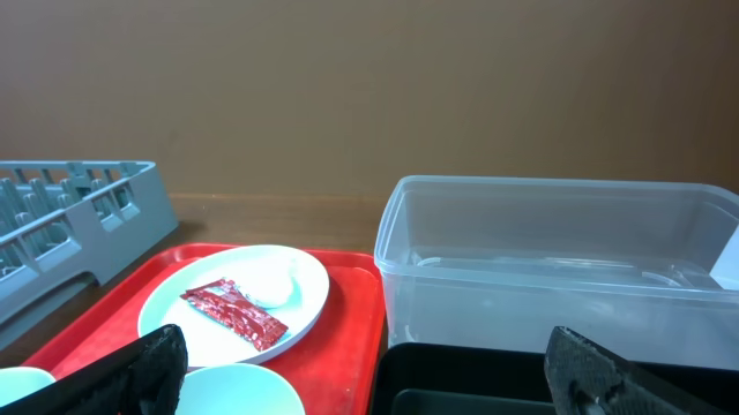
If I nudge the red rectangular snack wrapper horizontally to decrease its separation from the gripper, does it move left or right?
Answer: right
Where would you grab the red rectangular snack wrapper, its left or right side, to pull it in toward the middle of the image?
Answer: right
